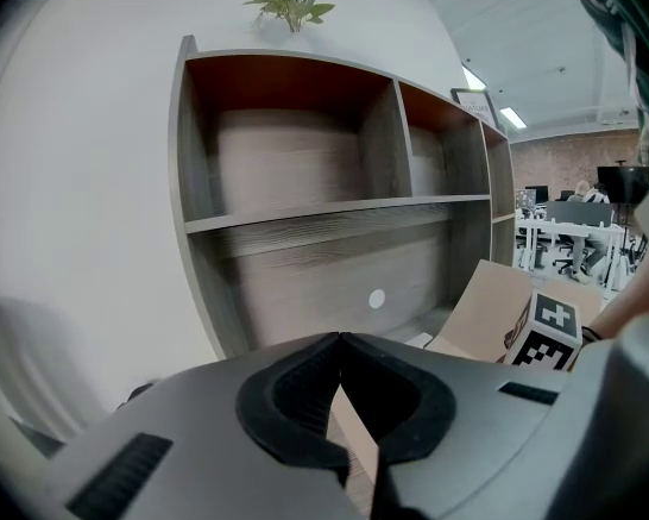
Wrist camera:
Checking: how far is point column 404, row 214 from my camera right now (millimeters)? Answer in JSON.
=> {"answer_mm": 393}
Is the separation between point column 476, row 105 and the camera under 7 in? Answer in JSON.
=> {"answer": false}
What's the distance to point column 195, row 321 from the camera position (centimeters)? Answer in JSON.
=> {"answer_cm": 31.3}
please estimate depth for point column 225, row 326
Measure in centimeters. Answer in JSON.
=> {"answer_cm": 23.8}
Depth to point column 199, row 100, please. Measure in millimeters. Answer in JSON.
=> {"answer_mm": 192}
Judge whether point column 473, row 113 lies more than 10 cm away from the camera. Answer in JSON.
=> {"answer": true}
